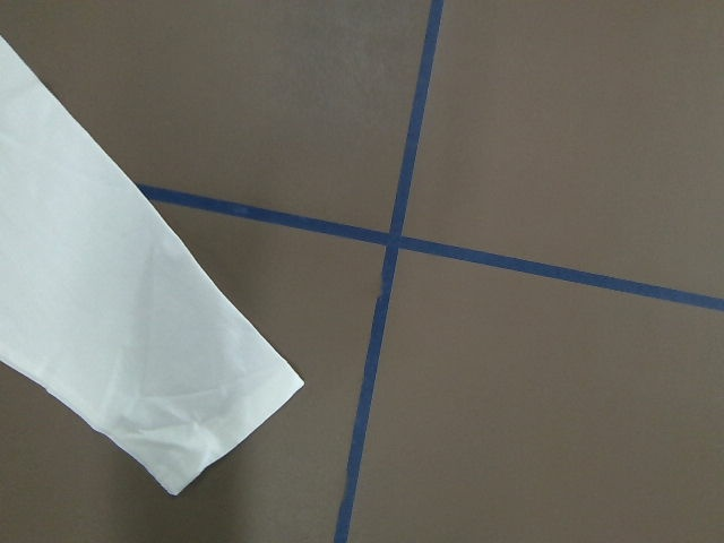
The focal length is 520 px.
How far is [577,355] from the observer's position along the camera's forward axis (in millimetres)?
424

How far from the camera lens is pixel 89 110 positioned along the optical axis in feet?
1.29

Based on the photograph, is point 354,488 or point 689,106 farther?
point 689,106

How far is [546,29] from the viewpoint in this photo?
0.44 m

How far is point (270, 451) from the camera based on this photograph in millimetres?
394

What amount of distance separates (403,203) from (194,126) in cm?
17.2

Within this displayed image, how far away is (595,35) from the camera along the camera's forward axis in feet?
1.45

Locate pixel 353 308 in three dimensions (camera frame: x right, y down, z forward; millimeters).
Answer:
(-8, 30, 406)

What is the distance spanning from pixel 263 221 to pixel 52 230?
153 millimetres

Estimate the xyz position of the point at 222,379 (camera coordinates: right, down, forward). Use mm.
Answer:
(-105, 82, 391)

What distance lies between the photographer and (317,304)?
1.324 feet

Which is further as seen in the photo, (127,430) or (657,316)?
(657,316)

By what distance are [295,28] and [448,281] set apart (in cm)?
23.4

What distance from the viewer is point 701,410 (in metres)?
0.43

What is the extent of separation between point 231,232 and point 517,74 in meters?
0.27

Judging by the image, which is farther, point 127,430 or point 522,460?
point 522,460

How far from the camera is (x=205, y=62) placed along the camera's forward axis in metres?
0.41

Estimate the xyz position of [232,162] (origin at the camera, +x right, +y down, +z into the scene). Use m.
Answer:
(-0.101, -0.083, 0.403)

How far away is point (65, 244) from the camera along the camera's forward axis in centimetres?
38.6

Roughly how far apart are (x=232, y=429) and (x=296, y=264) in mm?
132

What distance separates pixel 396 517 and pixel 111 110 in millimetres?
379
